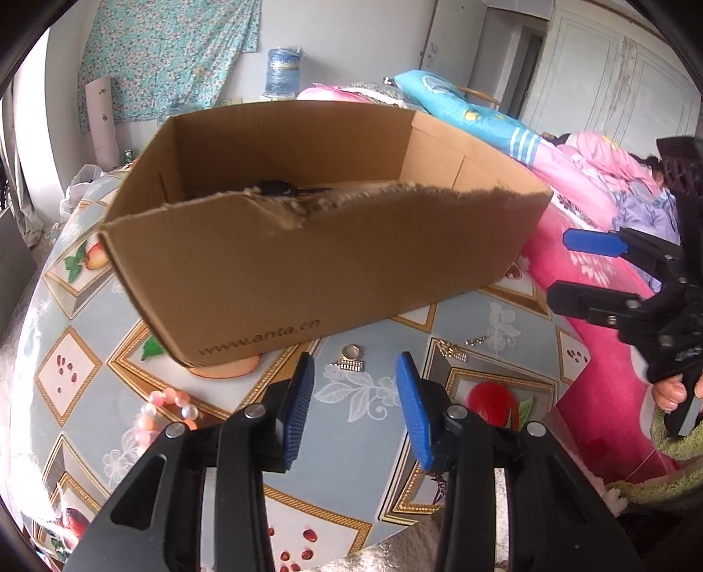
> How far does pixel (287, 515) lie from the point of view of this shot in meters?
0.10 m
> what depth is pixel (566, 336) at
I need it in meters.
0.22 m
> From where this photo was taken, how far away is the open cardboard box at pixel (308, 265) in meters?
0.12 m
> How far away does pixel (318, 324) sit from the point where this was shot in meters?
0.17 m
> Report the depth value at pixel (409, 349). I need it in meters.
0.19 m
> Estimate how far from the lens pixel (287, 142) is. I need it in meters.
0.26 m
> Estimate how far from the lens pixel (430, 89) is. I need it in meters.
0.63 m
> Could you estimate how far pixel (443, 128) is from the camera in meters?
0.26 m
